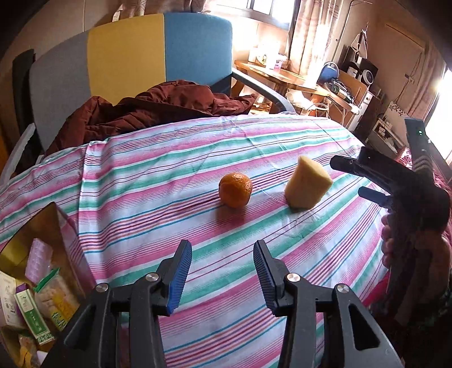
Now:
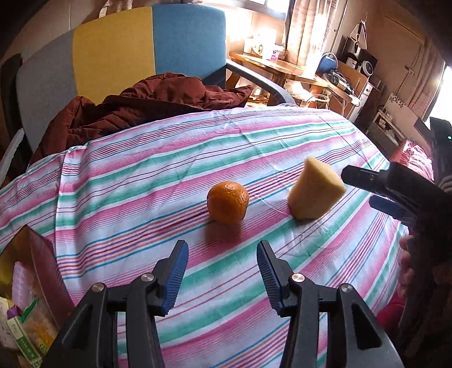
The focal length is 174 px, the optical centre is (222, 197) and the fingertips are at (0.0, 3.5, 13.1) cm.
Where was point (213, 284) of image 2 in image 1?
[223, 254]
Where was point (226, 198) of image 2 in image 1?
[235, 185]
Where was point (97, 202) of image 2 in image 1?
[121, 188]
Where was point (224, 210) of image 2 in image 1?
[233, 195]
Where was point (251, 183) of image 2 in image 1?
[253, 177]
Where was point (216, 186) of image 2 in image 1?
[226, 176]
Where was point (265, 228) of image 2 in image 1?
[265, 213]
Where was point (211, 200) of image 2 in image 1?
[222, 186]
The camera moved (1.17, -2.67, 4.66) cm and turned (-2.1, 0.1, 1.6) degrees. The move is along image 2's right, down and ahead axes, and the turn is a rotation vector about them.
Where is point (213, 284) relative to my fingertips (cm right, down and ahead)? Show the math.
In image 1: (223, 254)
Lens distortion: too large to triangulate
Depth ≈ 16.6 cm
Right of the camera ≈ -0.9 cm
Down from the camera ≈ 9.0 cm
Offset = (right, down, depth) − fingertips = (-0.9, 9.0, 16.6) − (0.0, 3.5, 13.1) = (-0.9, 5.5, 3.5) cm
If I closed now, would that point be between the fingertips? no
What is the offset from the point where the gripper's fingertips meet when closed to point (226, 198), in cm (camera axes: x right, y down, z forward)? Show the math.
In image 1: (235, 185)
Lens distortion: small
With the camera's turn undone = (235, 185) rotated by (2.1, -0.1, -1.6) degrees = (234, 178)
Shift in y = 178 − 198 = -20 px
Pixels from centre = 178 − 197 = -19 px
Depth = (focal length × move down − pixels from centre × move ahead) ÷ shift = (174 × (-2.67) − (-19) × 4.66) ÷ (-20) = (-464.58 − (-88.54)) ÷ (-20) = -376.04 ÷ (-20) = 18.8 cm
Right of the camera = (x − centre x) × depth ÷ focal length = (226 − 222) × 18.8 ÷ 174 = 0.4 cm
Down from the camera = (y − centre y) × depth ÷ focal length = (198 − 197) × 18.8 ÷ 174 = 0.1 cm
Offset = (right, down, depth) − fingertips = (0.4, 0.1, 18.8) − (0.0, 3.5, 13.1) = (0.4, -3.4, 5.7) cm
If I closed now, would that point be between the fingertips? no
